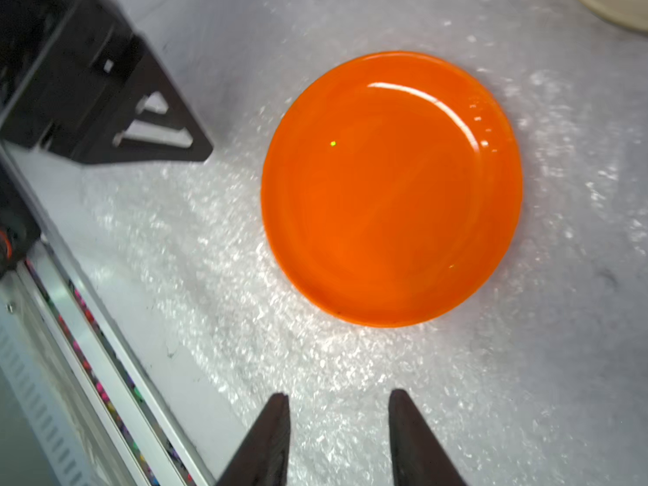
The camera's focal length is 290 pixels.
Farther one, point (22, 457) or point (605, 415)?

Point (22, 457).

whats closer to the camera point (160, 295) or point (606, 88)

Point (606, 88).

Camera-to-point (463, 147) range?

0.179 m.

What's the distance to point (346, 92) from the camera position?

0.203 m.

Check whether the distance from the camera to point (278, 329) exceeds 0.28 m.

No.

